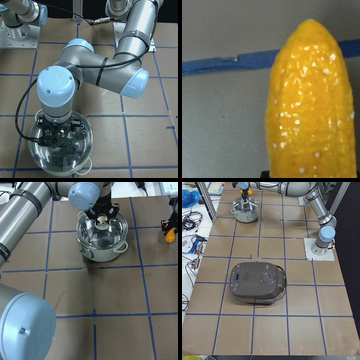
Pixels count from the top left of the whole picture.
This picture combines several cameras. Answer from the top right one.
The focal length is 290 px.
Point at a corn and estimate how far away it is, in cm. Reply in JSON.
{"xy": [312, 133], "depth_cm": 12.7}
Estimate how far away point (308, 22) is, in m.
0.14
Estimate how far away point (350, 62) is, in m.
0.17
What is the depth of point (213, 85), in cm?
16.9
